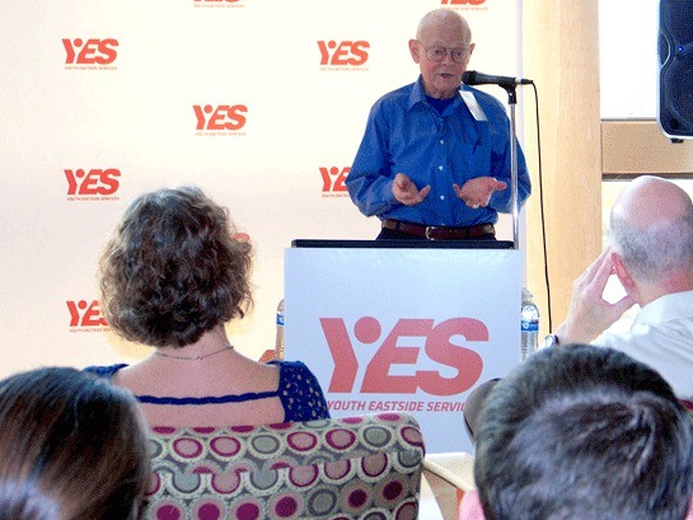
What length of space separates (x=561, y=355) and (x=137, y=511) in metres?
0.37

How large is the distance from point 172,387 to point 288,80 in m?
3.28

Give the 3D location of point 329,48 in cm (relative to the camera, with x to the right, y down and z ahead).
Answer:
(-7, -95, 491)

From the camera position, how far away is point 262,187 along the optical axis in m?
4.92

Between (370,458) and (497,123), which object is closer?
(370,458)

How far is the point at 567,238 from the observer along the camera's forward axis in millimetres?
5168

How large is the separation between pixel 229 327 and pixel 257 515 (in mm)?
3271

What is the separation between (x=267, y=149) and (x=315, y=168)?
23 centimetres

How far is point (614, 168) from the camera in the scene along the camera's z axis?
5636 millimetres

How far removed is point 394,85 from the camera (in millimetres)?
4923

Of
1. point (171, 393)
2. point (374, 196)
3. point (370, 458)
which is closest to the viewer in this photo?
point (370, 458)

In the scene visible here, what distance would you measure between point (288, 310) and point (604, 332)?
0.91 m

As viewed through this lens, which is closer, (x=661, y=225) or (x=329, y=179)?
(x=661, y=225)

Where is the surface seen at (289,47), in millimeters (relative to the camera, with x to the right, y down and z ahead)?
(-258, -958, 4910)

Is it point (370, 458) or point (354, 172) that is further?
point (354, 172)

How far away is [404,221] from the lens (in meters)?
3.97

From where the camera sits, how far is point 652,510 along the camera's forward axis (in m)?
0.78

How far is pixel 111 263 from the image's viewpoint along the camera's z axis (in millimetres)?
1943

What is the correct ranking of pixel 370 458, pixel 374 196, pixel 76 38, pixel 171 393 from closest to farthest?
pixel 370 458 < pixel 171 393 < pixel 374 196 < pixel 76 38

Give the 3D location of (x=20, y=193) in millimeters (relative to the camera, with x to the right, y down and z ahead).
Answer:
(-1445, -293, 4835)

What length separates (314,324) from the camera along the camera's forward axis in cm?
277

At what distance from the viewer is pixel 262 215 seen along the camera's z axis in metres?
4.92

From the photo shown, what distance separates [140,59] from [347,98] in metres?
0.94
